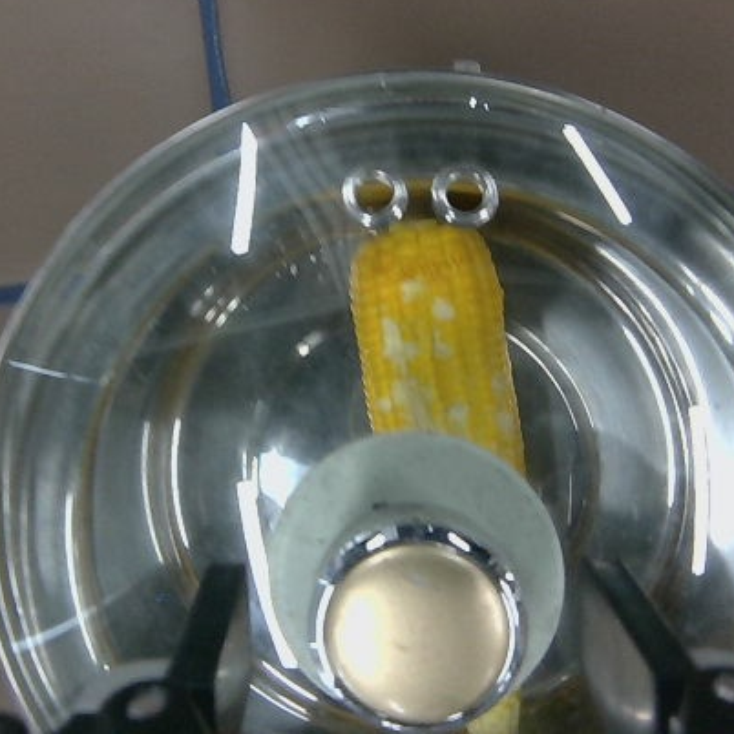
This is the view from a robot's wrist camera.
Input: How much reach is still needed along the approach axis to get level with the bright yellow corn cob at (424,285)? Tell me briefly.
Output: Approximately 4.6 inches.
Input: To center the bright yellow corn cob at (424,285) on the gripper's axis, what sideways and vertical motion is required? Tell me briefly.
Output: Adjust 0.5 inches to the right and 1.9 inches up.
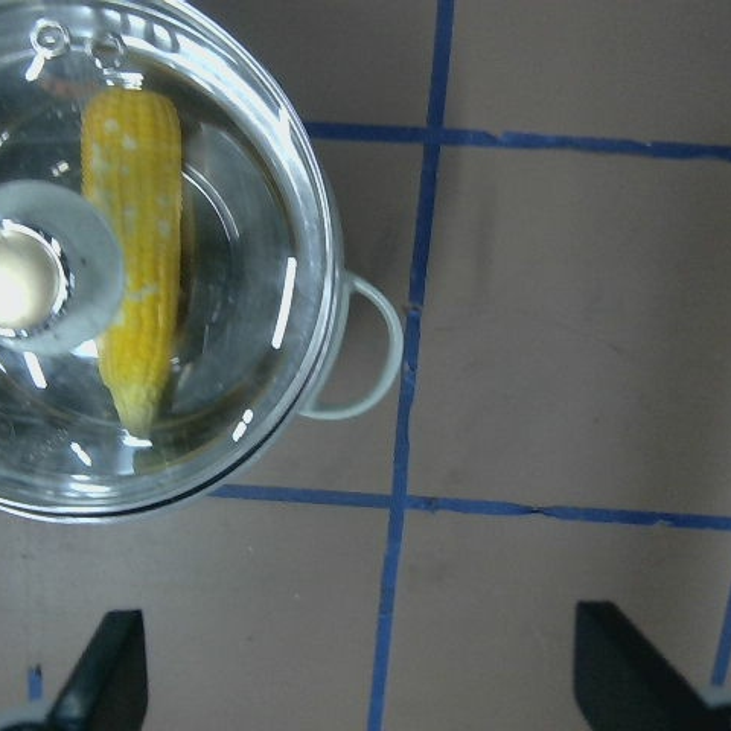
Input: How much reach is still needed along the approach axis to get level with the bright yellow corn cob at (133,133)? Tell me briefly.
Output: Approximately 7.9 inches.
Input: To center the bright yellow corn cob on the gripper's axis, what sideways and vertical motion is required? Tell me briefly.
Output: Adjust 3.7 inches to the left and 5.9 inches up.
